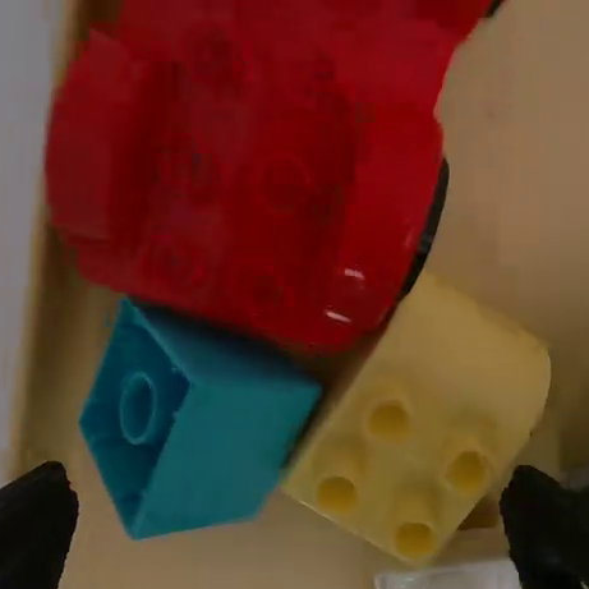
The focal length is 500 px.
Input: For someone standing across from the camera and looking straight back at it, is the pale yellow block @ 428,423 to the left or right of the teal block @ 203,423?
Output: left
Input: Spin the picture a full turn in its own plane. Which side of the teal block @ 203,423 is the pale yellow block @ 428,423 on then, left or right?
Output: right
